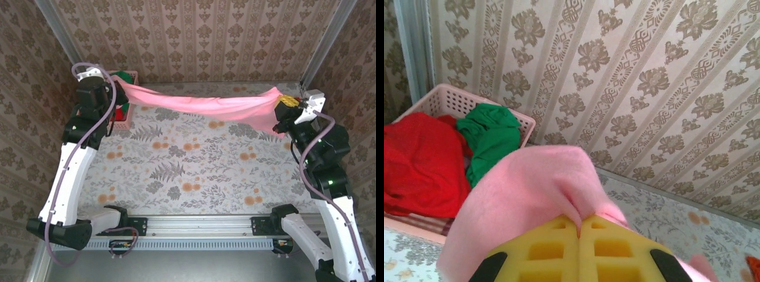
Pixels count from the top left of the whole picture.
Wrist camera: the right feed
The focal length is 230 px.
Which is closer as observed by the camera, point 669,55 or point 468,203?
point 468,203

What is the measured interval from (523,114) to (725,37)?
467 millimetres

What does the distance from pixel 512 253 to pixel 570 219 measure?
26 millimetres

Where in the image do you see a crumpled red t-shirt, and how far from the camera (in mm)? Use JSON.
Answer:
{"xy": [416, 158], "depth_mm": 392}

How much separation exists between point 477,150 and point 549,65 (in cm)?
23.7

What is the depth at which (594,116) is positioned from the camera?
575 millimetres

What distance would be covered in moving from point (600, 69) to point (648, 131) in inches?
8.17

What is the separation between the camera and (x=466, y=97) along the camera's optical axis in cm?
57.2

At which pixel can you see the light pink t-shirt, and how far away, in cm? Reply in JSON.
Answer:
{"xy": [531, 182], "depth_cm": 10.4}

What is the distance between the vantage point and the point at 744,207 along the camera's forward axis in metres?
0.731

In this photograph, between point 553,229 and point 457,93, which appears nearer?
point 553,229

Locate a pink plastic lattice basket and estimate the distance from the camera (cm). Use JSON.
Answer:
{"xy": [448, 97], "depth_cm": 57.9}

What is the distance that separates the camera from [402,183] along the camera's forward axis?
1.230 feet

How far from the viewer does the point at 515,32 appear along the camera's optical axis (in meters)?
0.462

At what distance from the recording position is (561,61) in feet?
1.608

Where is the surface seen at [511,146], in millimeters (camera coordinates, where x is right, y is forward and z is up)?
(-139, 510, -12)

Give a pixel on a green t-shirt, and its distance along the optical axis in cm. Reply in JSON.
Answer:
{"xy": [493, 138], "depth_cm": 49.5}

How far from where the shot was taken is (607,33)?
1.435 feet

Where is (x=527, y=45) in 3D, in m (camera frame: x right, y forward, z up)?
(-0.097, 0.477, 0.201)

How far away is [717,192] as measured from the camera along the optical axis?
2.310 ft

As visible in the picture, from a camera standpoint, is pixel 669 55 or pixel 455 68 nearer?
pixel 669 55
